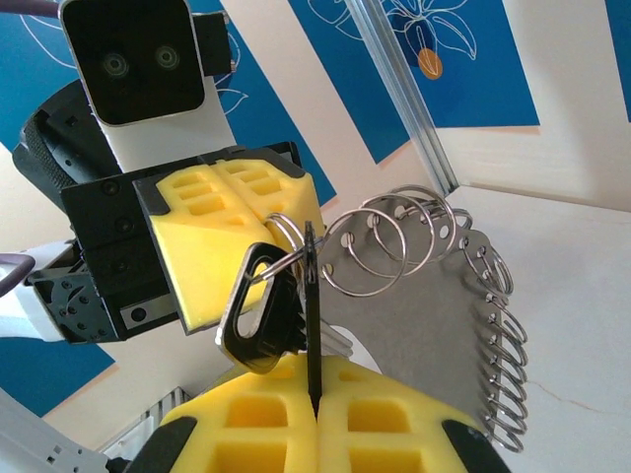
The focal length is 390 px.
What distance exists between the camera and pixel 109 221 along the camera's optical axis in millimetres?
145

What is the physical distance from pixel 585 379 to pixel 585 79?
366 millimetres

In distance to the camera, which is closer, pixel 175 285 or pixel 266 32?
pixel 175 285

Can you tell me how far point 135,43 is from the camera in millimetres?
138

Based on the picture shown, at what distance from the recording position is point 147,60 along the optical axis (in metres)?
0.14

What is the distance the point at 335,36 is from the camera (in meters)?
0.73

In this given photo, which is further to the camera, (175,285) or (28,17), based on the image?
(28,17)

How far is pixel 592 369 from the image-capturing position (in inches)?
15.54

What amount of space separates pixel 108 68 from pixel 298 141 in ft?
2.05

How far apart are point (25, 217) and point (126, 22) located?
62.4 centimetres

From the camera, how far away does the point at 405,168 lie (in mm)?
849

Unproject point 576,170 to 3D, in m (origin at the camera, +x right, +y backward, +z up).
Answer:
(0.400, -0.584, 0.100)

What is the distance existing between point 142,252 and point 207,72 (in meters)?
0.08

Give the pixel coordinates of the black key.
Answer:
(254,320)

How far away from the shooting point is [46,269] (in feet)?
0.84

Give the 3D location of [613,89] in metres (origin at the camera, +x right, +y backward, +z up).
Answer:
(0.365, -0.466, 0.179)

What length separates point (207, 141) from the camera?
161 millimetres

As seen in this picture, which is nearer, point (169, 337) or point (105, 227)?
point (105, 227)
